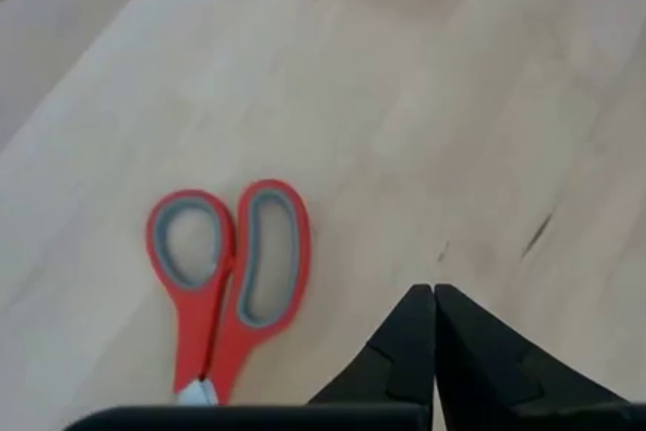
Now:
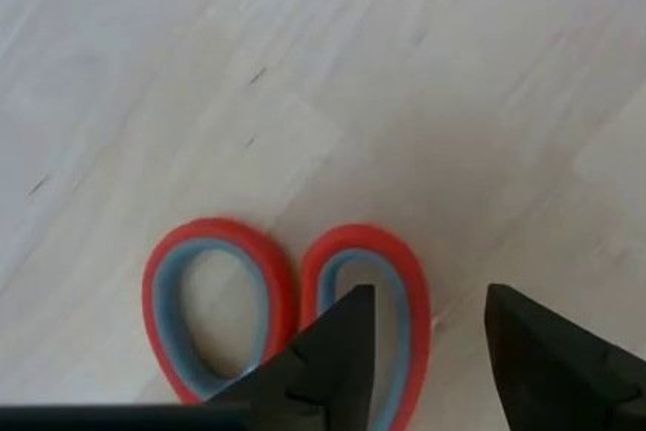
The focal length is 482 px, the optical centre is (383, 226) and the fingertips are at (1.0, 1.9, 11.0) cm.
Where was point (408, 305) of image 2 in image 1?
[297, 225]
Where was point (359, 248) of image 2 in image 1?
[267, 191]
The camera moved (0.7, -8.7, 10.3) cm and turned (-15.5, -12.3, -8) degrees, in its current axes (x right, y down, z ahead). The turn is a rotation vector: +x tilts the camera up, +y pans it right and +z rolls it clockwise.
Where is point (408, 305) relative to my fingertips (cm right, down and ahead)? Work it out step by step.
Same point in image 1: (297, 225)
Lens distortion: small
With the camera's turn undone = (297, 225) rotated by (15.5, 12.3, 8) degrees = (411, 87)
Parallax in y = 87 − 305 = -218 px
Pixels from centre = 87 − 226 = -139 px
Depth = (focal length × move down − pixels from centre × move ahead) / parallax = (482 × (-8.7) − (-139) × 10.3) / (-218) = (-4193.4 − (-1431.7)) / (-218) = -2761.7 / (-218) = 12.7 cm
Right of the camera = (x − centre x) × depth / focal length = (408 − 383) × 12.7 / 482 = 0.7 cm
Down from the camera = (y − centre y) × depth / focal length = (305 − 226) × 12.7 / 482 = 2.1 cm
Offset = (right, down, depth) − fingertips = (0.7, 2.1, 12.7) − (1.0, 1.9, 11.0) = (-0.3, 0.2, 1.7) cm
Between the fingers? no
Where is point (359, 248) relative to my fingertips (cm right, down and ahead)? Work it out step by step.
Same point in image 1: (267, 191)
Lens distortion: small
With the camera's turn undone = (267, 191) rotated by (15.5, 12.3, 8) degrees = (385, 47)
Parallax in y = 47 − 248 = -201 px
Pixels from centre = 47 − 226 = -179 px
Depth = (focal length × move down − pixels from centre × move ahead) / parallax = (482 × (-8.7) − (-179) × 10.3) / (-201) = (-4193.4 − (-1843.7)) / (-201) = -2349.7 / (-201) = 11.7 cm
Right of the camera = (x − centre x) × depth / focal length = (359 − 383) × 11.7 / 482 = -0.6 cm
Down from the camera = (y − centre y) × depth / focal length = (248 − 226) × 11.7 / 482 = 0.5 cm
Offset = (right, down, depth) − fingertips = (-0.6, 0.5, 11.7) − (1.0, 1.9, 11.0) = (-1.6, -1.4, 0.7) cm
Between the fingers? maybe
